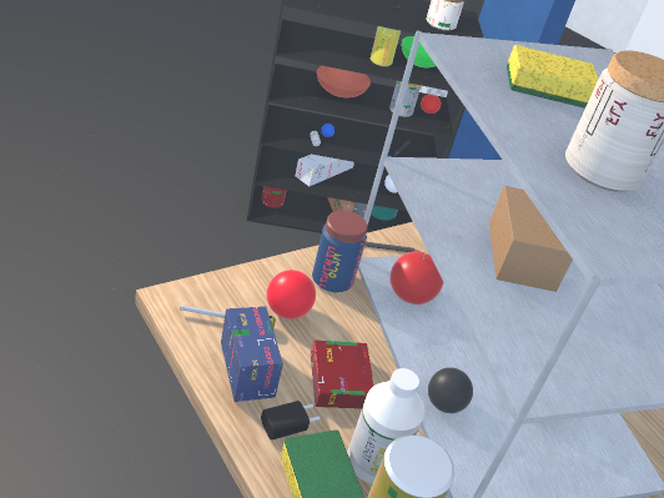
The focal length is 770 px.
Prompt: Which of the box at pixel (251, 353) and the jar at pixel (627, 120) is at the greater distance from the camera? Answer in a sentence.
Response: I'd go with the box.

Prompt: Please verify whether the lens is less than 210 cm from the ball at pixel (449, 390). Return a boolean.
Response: True

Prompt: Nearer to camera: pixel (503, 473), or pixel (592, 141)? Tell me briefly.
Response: Closer: pixel (592, 141)

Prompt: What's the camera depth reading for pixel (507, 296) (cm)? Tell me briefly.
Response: Somewhere near 87.6 cm.

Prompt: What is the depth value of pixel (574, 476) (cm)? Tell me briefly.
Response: About 93.1 cm from the camera.

